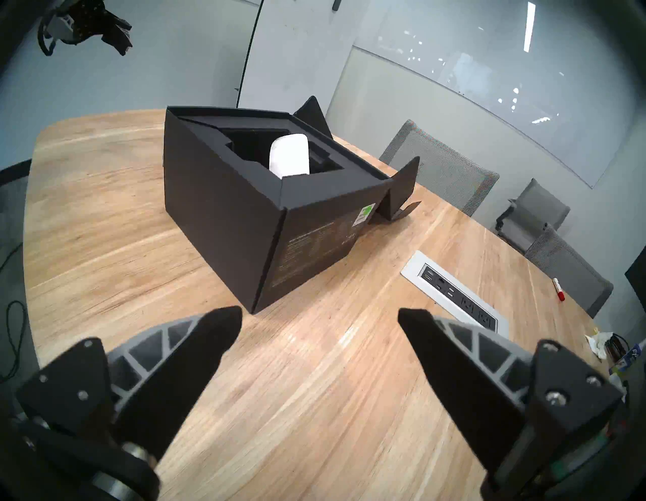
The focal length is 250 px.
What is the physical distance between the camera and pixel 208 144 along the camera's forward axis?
0.24m

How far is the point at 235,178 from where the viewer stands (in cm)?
21.6

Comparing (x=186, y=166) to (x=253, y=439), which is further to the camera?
(x=186, y=166)

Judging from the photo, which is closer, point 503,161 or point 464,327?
point 464,327

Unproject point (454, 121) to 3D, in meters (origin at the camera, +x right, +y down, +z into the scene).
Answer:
(1.261, -1.148, 2.121)

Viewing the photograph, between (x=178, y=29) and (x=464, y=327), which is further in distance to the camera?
(x=178, y=29)

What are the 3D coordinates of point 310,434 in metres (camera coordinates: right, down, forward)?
(-0.009, 0.179, 0.210)

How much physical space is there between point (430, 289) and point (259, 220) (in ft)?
1.19

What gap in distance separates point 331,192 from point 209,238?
0.16 metres

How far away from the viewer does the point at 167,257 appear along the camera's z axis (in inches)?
11.67

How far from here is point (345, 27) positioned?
1967mm

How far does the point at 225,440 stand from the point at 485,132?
269.1 cm

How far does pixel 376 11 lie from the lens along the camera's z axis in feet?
6.68

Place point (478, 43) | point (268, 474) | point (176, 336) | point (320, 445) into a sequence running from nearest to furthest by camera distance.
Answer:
point (176, 336), point (268, 474), point (320, 445), point (478, 43)

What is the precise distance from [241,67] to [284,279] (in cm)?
232.2

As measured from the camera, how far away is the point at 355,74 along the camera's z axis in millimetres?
2423

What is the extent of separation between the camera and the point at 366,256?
450 mm

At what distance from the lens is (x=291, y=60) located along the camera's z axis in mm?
1886

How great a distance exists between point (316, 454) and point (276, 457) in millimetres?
37

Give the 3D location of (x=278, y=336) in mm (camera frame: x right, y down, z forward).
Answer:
(-47, 105, 275)

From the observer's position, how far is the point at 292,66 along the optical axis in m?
1.93

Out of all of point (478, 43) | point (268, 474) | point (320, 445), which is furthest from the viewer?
point (478, 43)

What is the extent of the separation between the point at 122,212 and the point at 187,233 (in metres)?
0.11
